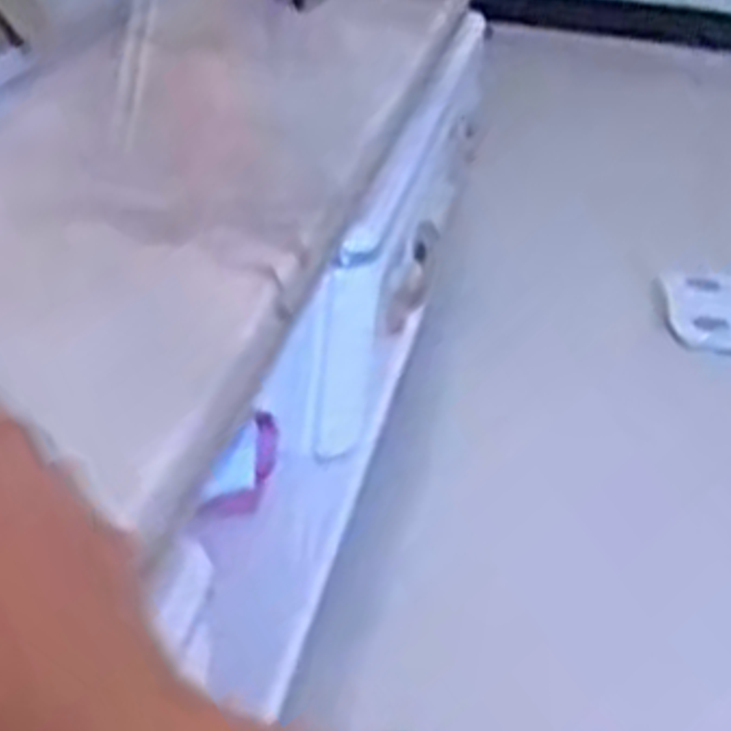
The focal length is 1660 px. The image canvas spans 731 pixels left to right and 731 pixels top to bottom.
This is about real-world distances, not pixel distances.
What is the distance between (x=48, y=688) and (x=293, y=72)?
1.30 meters

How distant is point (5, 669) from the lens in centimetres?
37.5

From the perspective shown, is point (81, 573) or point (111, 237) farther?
point (111, 237)

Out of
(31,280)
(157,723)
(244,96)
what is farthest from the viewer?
(244,96)

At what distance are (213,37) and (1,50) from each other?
516 mm

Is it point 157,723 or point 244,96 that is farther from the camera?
point 244,96

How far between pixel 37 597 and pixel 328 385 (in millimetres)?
1147

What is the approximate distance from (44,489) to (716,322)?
6.816 feet

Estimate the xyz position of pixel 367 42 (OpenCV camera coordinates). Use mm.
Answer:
(2, -298, 1546)

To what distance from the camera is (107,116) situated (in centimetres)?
172.7

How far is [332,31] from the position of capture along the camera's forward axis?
5.184 ft

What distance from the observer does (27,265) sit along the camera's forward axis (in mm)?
832

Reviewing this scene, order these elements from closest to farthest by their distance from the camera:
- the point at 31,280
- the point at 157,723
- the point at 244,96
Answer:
the point at 157,723
the point at 31,280
the point at 244,96

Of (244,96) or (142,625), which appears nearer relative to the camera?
(142,625)

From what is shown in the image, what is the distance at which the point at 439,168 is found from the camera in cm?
199.1

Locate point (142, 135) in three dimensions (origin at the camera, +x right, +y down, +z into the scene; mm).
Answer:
(-235, -242, 1749)

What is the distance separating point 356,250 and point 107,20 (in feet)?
1.42

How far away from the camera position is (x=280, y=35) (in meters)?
1.65

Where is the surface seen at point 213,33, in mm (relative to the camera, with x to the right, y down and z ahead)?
(-158, -344, 1730)

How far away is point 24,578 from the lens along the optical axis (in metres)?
0.39

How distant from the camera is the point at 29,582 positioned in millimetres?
384

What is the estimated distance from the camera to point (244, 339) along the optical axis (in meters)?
0.87

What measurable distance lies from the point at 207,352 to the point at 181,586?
0.14m
